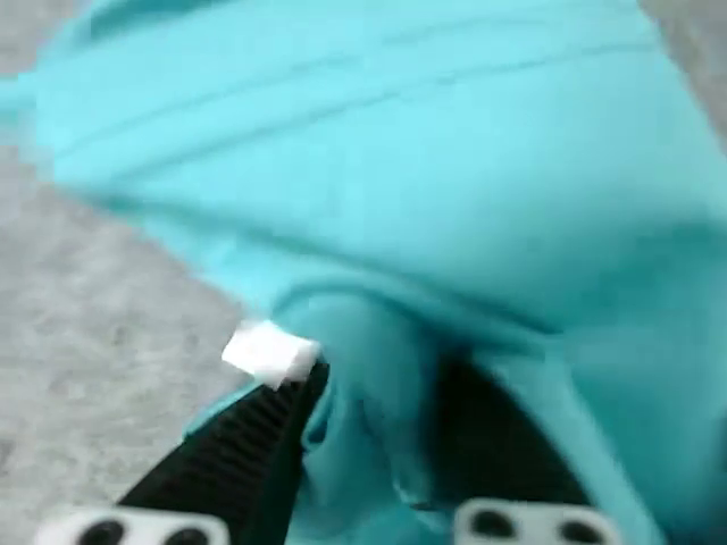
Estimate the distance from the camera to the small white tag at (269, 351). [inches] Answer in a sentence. The depth is 4.1 inches.
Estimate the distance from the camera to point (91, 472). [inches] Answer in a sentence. The depth is 4.8 inches.
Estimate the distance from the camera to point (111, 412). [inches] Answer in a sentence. The depth is 4.5 inches.
